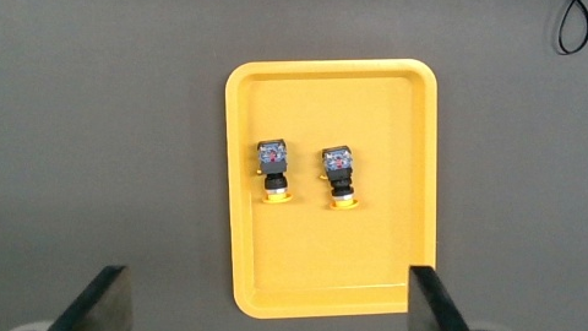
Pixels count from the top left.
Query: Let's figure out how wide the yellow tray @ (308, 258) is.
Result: 260 mm.
